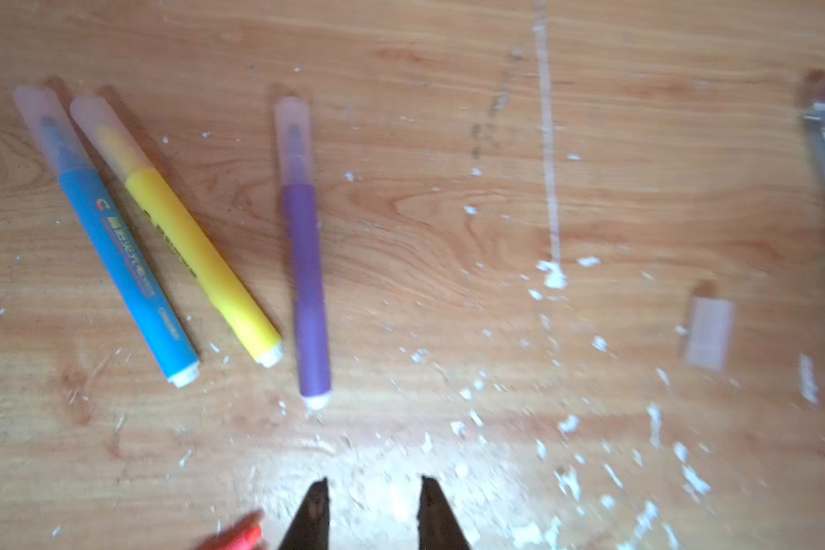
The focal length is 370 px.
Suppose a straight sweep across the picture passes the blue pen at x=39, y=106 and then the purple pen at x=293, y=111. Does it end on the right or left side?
right
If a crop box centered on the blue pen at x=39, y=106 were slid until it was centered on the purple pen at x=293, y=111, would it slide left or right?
right
